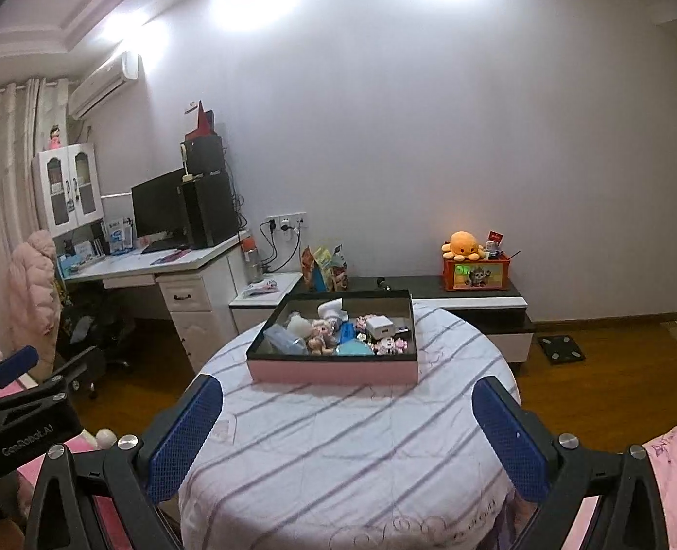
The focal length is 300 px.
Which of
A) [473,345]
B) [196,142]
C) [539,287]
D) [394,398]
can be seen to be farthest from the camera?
[539,287]

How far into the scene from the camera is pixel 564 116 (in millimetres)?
1115

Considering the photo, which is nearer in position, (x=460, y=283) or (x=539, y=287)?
(x=460, y=283)

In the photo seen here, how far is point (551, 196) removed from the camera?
1.30m

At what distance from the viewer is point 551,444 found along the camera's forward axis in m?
0.06

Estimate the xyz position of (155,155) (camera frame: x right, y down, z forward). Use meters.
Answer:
(-1.249, -0.836, 1.664)

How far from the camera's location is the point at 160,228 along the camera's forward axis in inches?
64.78

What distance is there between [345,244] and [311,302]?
100.4 centimetres

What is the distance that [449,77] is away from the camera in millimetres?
1210

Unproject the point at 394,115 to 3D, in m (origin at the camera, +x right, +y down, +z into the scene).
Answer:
(0.278, -0.812, 1.347)

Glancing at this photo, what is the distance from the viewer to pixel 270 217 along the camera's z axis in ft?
5.47

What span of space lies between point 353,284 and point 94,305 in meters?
1.78

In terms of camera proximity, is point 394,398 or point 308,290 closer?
point 394,398

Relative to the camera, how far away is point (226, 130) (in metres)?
1.52

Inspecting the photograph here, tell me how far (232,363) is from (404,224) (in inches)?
48.38

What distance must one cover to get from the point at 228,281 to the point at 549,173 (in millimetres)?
1818

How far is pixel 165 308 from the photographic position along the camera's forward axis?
2128mm

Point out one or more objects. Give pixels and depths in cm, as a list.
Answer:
- orange toy box (477,271): 133.1 cm
- striped white cloth (331,446): 33.9 cm
- white charger block (379,325): 51.1 cm
- low dark cabinet (473,295): 132.2 cm
- shallow pink box (333,371): 44.6 cm
